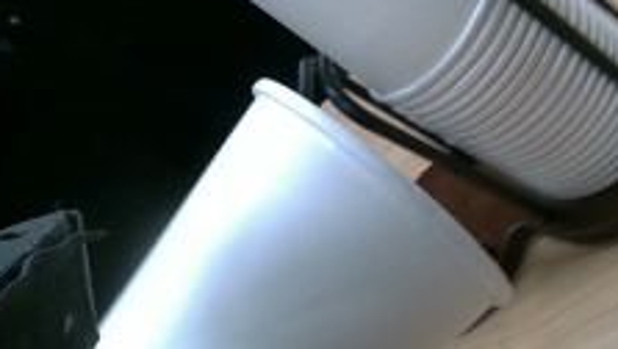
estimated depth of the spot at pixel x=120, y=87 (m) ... 1.395
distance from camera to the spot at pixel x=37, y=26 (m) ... 1.265
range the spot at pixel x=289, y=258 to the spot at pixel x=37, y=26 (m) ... 1.317
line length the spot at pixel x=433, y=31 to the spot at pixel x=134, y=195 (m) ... 1.240
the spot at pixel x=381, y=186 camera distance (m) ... 0.110
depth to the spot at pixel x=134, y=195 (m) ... 1.361
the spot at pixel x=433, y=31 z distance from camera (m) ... 0.201
